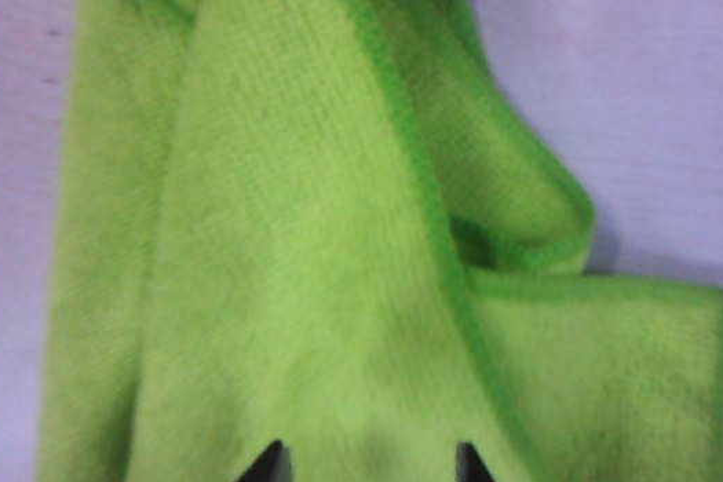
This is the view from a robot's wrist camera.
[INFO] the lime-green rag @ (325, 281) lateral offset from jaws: Left by 1.5 cm
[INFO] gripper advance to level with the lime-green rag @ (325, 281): 4.6 cm
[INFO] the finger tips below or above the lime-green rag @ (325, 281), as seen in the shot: Below
